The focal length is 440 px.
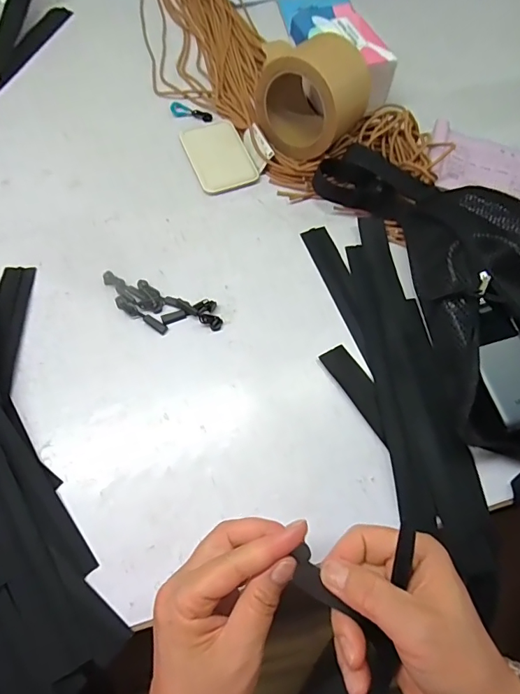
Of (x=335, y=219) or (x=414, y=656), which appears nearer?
(x=414, y=656)

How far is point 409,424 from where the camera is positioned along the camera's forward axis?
403 mm

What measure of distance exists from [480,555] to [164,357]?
0.32m

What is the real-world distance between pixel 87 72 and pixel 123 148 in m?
0.15

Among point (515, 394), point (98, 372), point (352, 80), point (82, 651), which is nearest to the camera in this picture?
point (82, 651)

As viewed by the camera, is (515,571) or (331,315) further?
(515,571)

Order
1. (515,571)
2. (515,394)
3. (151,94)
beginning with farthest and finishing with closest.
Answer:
(515,571) > (151,94) > (515,394)

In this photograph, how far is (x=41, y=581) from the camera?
1.080ft

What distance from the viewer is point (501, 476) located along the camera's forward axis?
38.6 cm

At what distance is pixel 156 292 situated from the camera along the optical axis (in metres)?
0.44

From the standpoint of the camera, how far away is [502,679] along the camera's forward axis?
0.23m

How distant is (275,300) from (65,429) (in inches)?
9.09

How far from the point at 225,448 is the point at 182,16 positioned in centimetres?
61.7

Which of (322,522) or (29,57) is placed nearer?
(322,522)

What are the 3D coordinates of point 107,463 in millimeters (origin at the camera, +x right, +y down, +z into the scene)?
(-131, 99, 378)

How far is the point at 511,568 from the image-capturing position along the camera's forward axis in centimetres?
104.5

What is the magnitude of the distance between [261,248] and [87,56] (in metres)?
0.38

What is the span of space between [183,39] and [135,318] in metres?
0.44

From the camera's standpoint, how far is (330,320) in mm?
447

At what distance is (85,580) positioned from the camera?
33.7cm

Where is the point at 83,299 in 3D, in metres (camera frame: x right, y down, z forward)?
(-0.176, -0.047, 0.442)

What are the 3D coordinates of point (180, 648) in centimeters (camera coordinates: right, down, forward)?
(-4.2, 16.1, 23.6)

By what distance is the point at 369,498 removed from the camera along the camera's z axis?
0.38 metres
